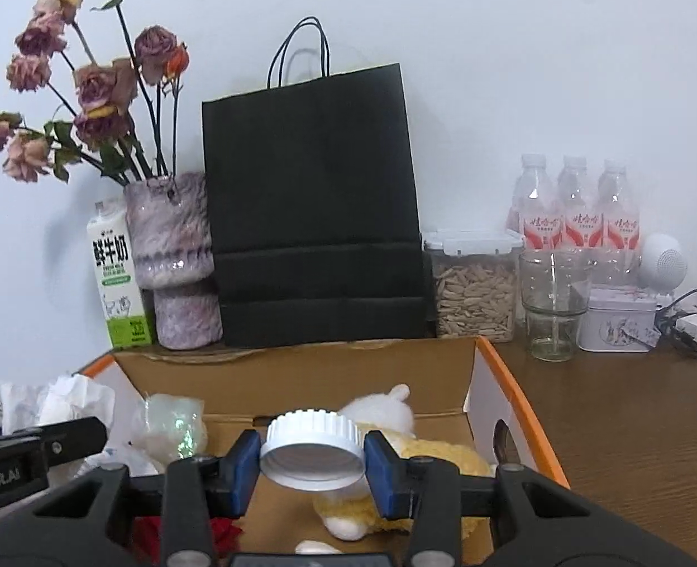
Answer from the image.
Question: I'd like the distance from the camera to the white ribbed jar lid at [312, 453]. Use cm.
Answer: ~12.7 cm

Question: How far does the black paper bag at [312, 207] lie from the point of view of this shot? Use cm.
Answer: ~46.5 cm

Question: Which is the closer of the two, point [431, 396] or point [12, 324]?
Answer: point [431, 396]

